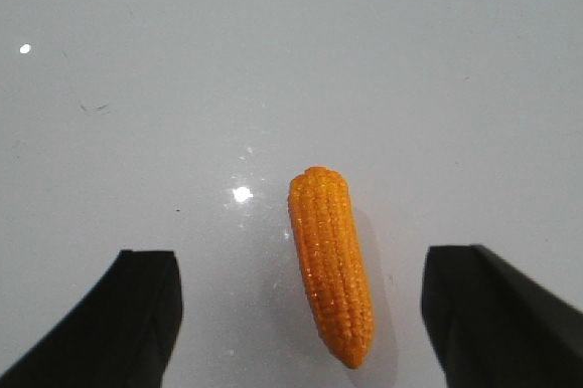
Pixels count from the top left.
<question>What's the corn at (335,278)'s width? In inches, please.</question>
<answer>1.6 in</answer>
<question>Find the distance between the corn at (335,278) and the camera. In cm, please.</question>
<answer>31.6 cm</answer>
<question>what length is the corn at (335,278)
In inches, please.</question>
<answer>5.3 in</answer>
